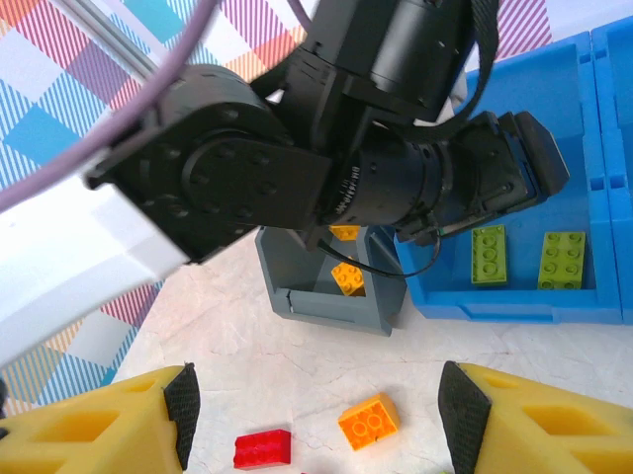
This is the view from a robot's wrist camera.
Tell me how far it is between the red brick @ [263, 448] and the orange brick @ [368, 422]. Tell me briefly.
It comes to 0.131 meters.

Can you tell me which is farther away, the orange brick @ [368, 422] or the grey bin @ [331, 306]? Tell me briefly.
I'd go with the grey bin.

Can you tell if the red brick @ [263, 448] is closer to the camera than pixel [148, 58]?
yes

Check the photo: how much farther is pixel [542, 76] than pixel [442, 132]? Tell me briefly.
It's 0.177 meters farther away.

between pixel [289, 214] and the bench @ [257, 365] which is further from camera
Tell me briefly.
The bench @ [257, 365] sits farther back.

Pixel [391, 319]: less than 0.7 meters from camera?
yes

Distance, pixel [391, 319] to the grey bin @ [331, 306]? Tell me briefly.
0.069 meters

